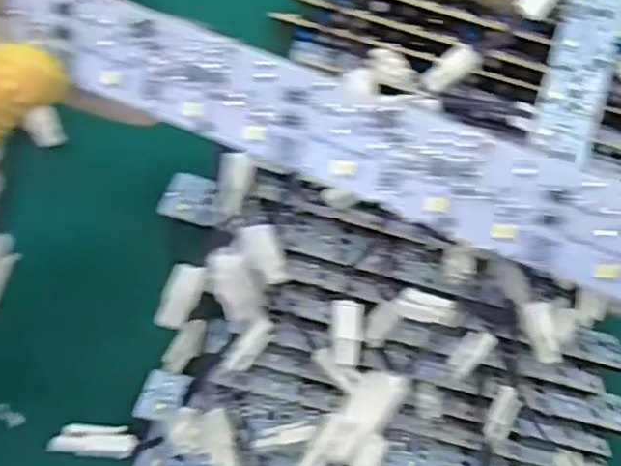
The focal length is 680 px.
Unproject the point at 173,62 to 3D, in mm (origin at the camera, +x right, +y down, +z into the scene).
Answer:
(-31, -41, 174)

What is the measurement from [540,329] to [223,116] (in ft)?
0.539

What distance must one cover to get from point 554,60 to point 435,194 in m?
0.162

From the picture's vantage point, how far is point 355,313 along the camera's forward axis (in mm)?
277

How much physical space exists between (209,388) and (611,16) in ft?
0.772

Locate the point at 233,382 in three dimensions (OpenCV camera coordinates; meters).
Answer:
(-0.032, 0.067, 0.312)

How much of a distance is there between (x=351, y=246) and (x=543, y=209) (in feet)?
0.586

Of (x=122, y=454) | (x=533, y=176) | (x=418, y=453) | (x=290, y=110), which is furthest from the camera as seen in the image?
(x=418, y=453)

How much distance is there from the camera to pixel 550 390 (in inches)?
12.19

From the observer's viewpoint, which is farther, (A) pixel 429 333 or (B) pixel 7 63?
(A) pixel 429 333

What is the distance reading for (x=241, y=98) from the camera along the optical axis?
16.9 cm

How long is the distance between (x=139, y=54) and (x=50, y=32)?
2.4cm

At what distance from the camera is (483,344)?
0.897 ft

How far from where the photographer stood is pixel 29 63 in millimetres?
182

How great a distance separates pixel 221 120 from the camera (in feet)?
0.569

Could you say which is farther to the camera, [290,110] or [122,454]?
[122,454]

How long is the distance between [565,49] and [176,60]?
180 millimetres

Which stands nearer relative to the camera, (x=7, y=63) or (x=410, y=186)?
(x=410, y=186)

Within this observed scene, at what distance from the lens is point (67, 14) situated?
0.602 ft

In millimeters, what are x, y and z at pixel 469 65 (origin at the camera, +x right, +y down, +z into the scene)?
(74, -76, 305)

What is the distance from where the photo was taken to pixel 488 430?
283mm

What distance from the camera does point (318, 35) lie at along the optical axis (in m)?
0.325

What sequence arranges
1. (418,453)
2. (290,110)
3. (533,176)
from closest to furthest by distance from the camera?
1. (533,176)
2. (290,110)
3. (418,453)
